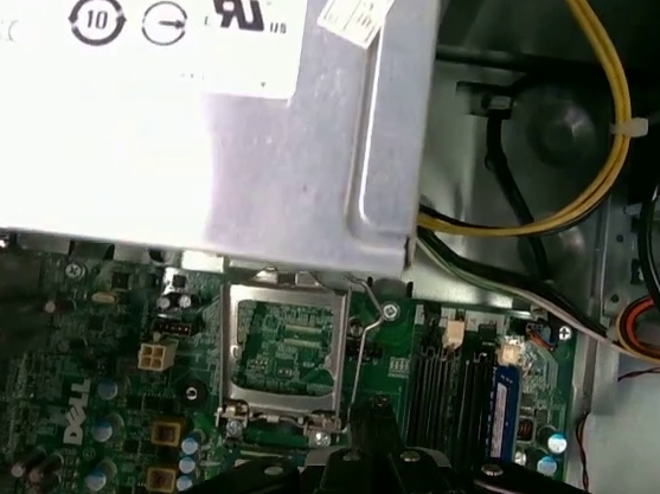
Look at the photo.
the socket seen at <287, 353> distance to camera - 197 mm
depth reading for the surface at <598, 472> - 200 mm
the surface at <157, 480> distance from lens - 189 mm
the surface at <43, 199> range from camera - 57 mm
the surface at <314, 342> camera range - 197 mm
